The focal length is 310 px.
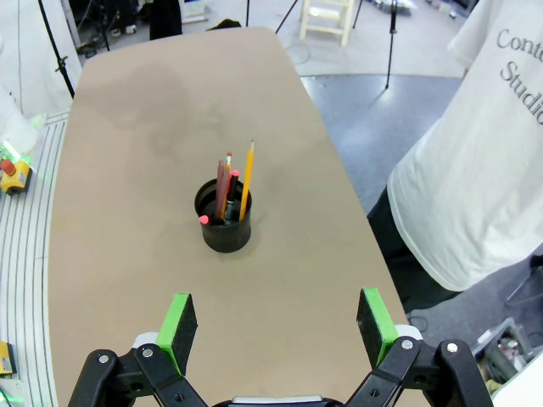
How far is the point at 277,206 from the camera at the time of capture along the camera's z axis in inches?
21.77

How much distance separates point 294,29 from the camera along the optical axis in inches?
103.30

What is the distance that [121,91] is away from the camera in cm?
68.5

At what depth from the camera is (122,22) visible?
2347 millimetres

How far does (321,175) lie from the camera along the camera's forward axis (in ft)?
1.948

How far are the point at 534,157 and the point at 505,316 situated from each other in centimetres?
157.6

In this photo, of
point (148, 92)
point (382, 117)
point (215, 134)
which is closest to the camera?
point (215, 134)

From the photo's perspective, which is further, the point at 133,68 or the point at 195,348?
the point at 133,68

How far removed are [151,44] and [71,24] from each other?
249.8cm

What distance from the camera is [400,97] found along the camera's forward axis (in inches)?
87.33

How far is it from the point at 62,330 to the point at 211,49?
2.572 feet

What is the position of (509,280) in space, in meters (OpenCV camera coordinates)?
(1.462, 0.426, 1.476)

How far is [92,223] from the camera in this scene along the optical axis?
20.02 inches

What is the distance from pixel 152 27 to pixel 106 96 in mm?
1365

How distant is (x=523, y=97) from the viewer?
309 mm

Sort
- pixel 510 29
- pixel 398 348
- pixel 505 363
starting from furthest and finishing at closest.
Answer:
pixel 505 363, pixel 510 29, pixel 398 348

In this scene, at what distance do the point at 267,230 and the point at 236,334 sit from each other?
183 millimetres

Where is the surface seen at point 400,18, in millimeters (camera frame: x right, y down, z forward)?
(1584, -2392, 3083)

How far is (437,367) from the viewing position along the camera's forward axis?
84 mm

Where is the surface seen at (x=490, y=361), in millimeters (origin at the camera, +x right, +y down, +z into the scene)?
(1053, 726, 1095)

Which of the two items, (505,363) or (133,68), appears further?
(505,363)

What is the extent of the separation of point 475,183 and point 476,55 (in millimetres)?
245

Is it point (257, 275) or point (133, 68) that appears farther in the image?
point (133, 68)
